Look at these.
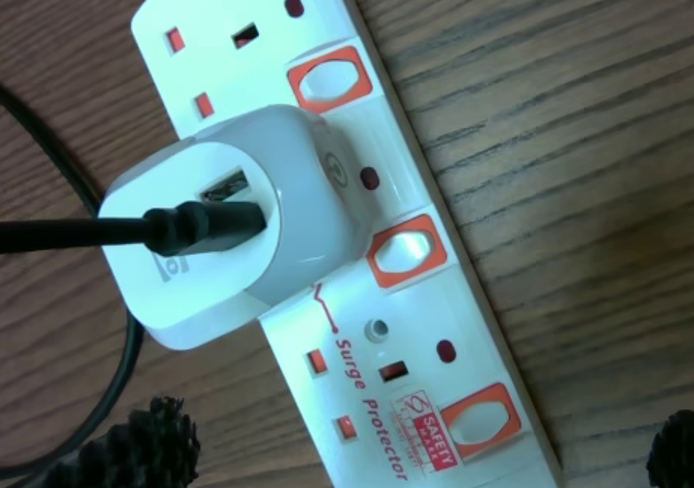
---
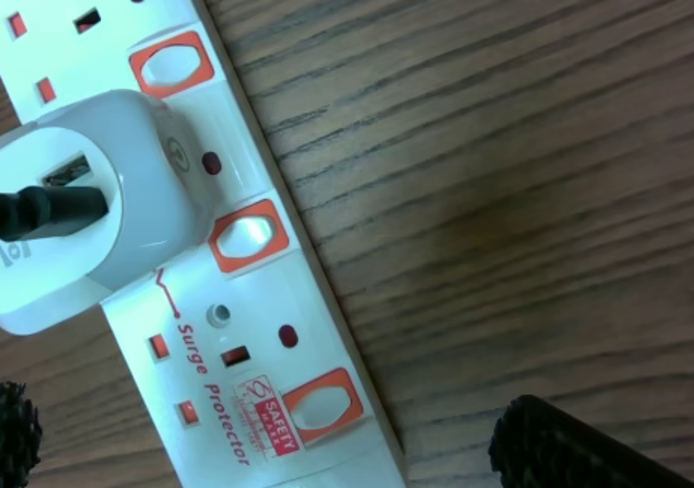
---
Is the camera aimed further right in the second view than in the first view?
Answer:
yes
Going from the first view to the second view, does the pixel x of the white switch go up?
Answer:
no
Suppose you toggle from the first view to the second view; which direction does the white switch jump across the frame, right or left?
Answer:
left
